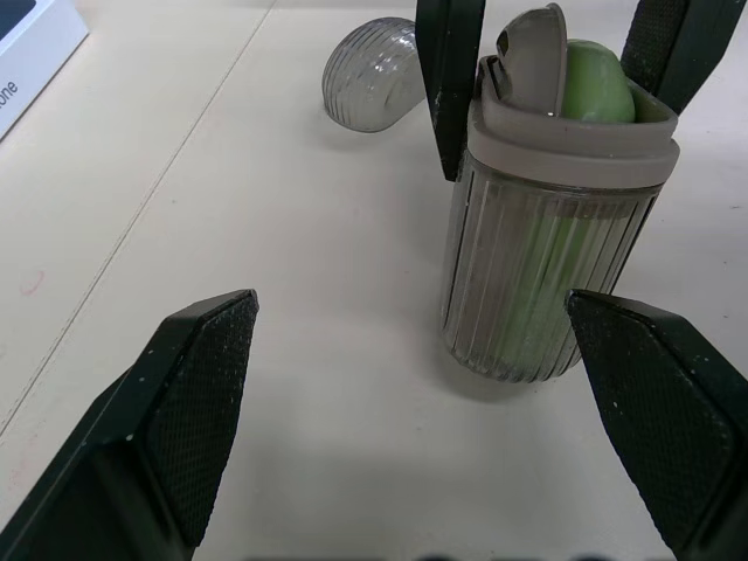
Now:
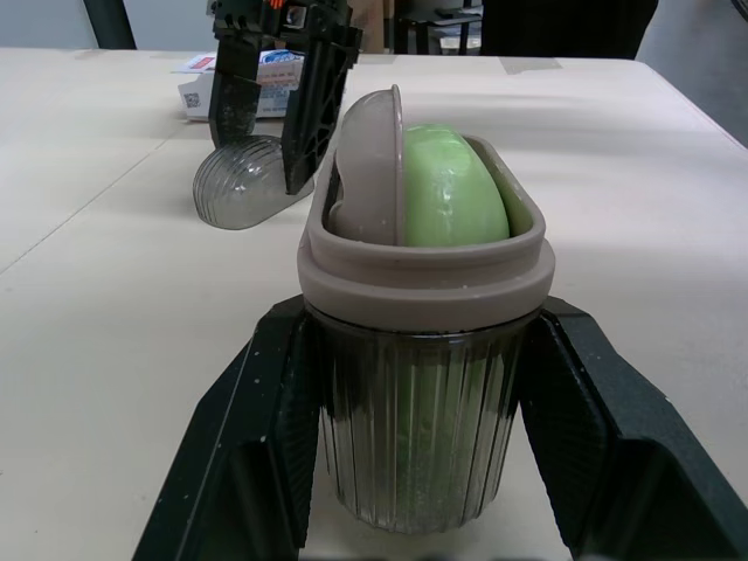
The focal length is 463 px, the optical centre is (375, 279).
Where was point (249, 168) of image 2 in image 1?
[382, 58]
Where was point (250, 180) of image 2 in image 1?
[384, 71]
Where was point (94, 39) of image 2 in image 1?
out of view
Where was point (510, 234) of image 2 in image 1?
on the gripper
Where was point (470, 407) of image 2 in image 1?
on the gripper
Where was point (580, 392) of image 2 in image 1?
on the gripper
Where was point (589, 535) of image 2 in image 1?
on the gripper
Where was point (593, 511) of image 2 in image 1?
on the gripper
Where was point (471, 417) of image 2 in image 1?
on the gripper
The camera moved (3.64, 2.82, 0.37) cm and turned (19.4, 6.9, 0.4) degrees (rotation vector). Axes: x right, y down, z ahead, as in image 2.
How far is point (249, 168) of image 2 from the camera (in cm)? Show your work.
Match in image 1: (382, 58)
Lens distortion: small
With the camera's turn undone = (382, 58) rotated by (-19.4, -6.9, -0.4) degrees = (327, 229)
Disparity in x = 327 - 249 = 78 px
Pixels from centre = 327 - 375 = -48 px
Depth = (focal length · move right - pixels from centre · move ahead) / disparity = (463 · 3.64 - (-48) · 0.37) / 78 = (1685.32 - (-17.76)) / 78 = 1703.08 / 78 = 21.8 cm
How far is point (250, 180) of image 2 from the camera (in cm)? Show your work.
Match in image 1: (384, 71)
Lens distortion: small
With the camera's turn undone = (384, 71) rotated by (-19.4, -6.9, -0.4) degrees = (328, 240)
Disparity in x = 328 - 250 = 78 px
Pixels from centre = 328 - 375 = -47 px
Depth = (focal length · move right - pixels from centre · move ahead) / disparity = (463 · 3.64 - (-47) · 0.37) / 78 = (1685.32 - (-17.39)) / 78 = 1702.71 / 78 = 21.8 cm
